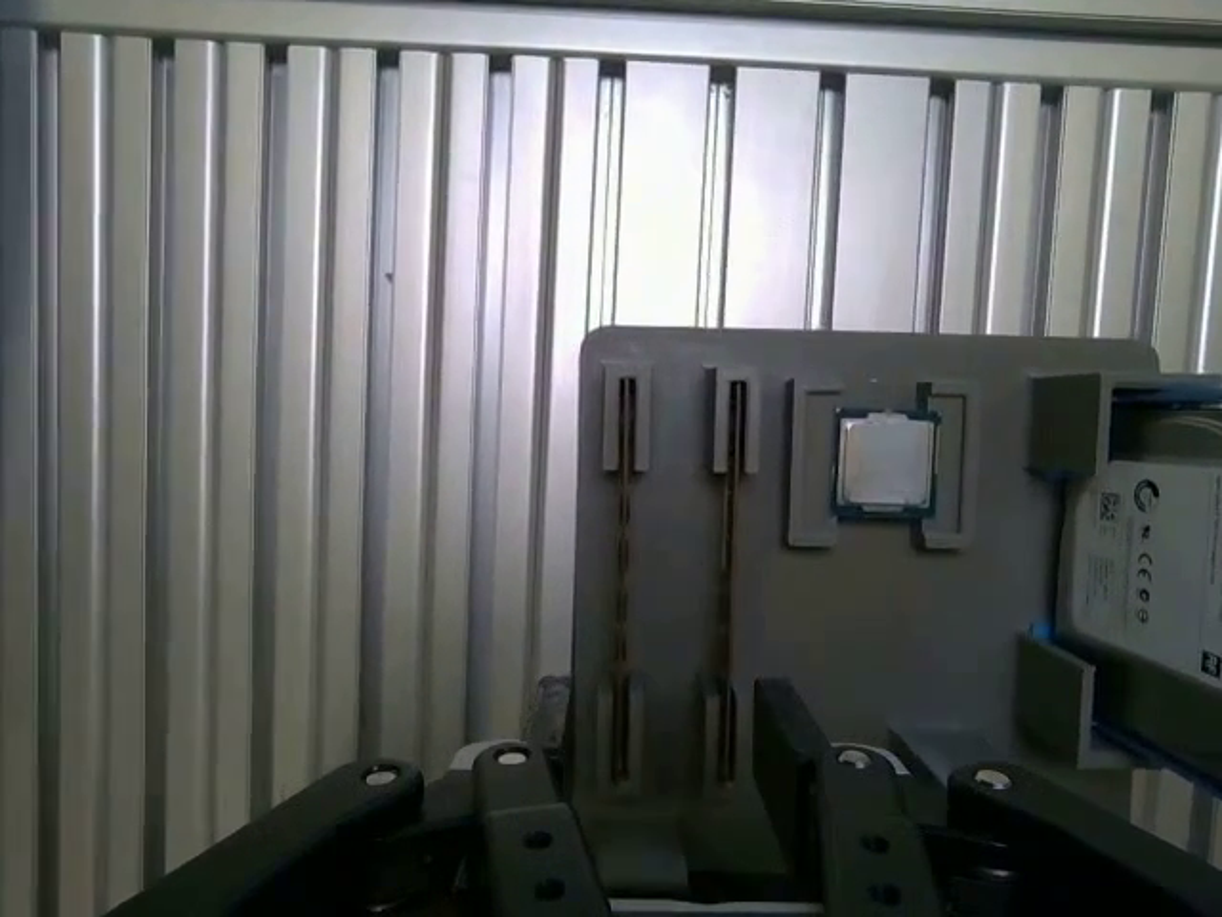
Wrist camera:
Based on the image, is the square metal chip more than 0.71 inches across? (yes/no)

Yes.

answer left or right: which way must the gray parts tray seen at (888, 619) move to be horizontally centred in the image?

left

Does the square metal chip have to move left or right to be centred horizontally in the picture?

left

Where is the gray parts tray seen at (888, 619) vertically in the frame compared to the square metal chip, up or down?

down

